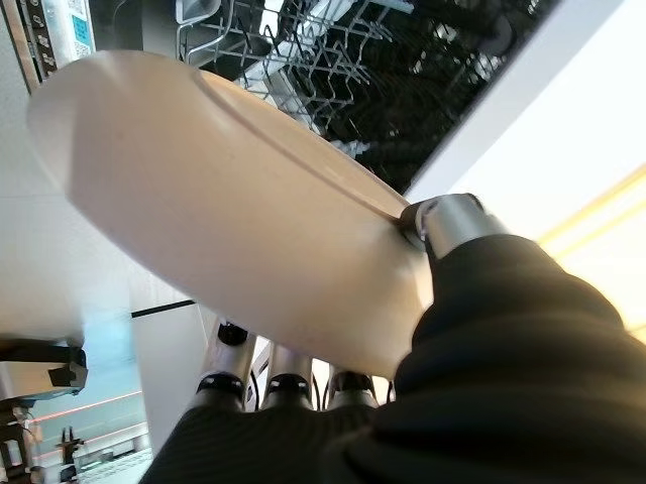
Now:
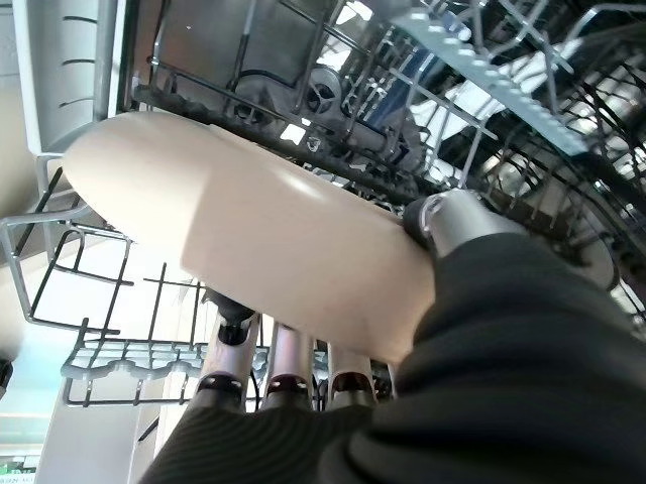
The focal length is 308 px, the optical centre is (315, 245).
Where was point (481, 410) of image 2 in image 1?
on the gripper
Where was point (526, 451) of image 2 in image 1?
on the gripper
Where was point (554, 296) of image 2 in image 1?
on the gripper
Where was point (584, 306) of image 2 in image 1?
on the gripper
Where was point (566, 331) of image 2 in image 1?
on the gripper
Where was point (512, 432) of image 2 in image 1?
on the gripper
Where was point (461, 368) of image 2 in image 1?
on the gripper
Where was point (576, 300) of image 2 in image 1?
on the gripper
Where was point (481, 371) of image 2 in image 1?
on the gripper
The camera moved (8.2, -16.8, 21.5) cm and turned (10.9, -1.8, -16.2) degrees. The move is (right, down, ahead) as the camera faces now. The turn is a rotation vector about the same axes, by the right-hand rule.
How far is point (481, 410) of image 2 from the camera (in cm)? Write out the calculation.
In image 1: it moves with the camera, so can't triangulate
Estimated depth ≈ 4.2 cm
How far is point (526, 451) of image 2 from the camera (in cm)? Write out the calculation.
In image 1: it moves with the camera, so can't triangulate
Estimated depth ≈ 3.9 cm
